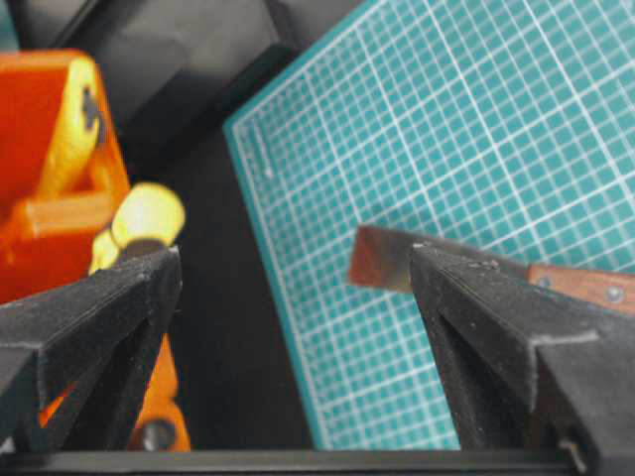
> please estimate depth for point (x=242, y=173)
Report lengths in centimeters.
48.7 centimeters.
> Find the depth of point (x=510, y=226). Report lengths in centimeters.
34.9 centimeters.
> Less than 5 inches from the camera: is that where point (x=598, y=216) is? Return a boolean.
False
